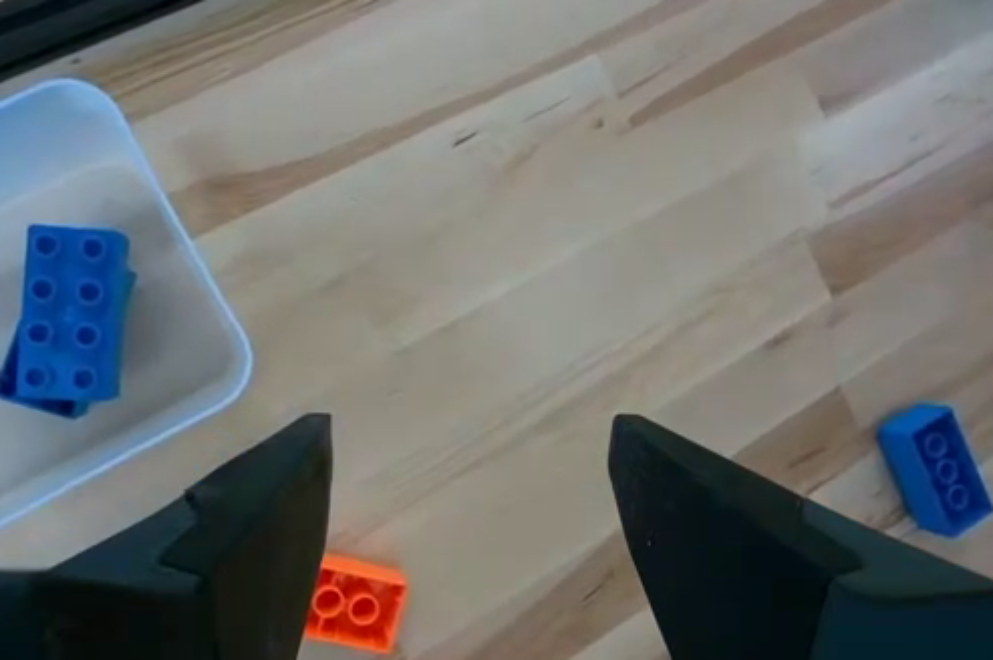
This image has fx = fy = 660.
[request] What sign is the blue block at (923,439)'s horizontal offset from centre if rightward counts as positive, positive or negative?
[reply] positive
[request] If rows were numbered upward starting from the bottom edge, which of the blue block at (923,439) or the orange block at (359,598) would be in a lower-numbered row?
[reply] the orange block
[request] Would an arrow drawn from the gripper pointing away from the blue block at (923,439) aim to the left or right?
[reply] left
